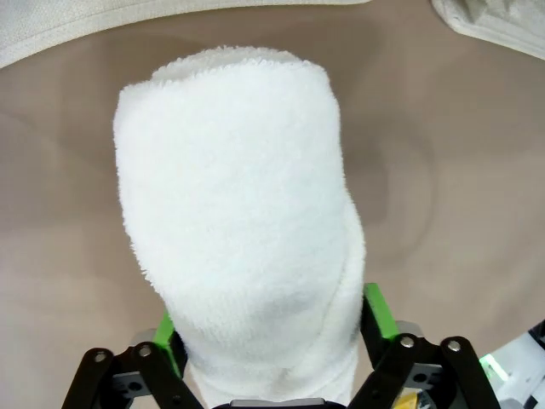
How much greater is the camera distance to the surface at (138, 306) than to the surface at (443, 365)? Answer in millimeters. Leave out the unit.
83

the surface at (501, 135) or the surface at (115, 216) nearer to camera
surface at (115, 216)

Give the 3D distance separating the surface at (461, 368) and the surface at (242, 273). Answer in millimeters. Leave out the unit.
73

distance camera the surface at (176, 361)
Answer in millimeters. Leave out the unit.
97

Based on this photo, what's the distance between the surface at (138, 306) and the surface at (176, 361)? Answer in millimeters. Leave out the unit.
80

Judge whether the surface at (461, 368) lies more than 30 millimeters away from the camera. Reply YES or NO.
YES

Distance of the surface at (242, 273) from the lens? Answer in millimeters. Leave out the unit.
83

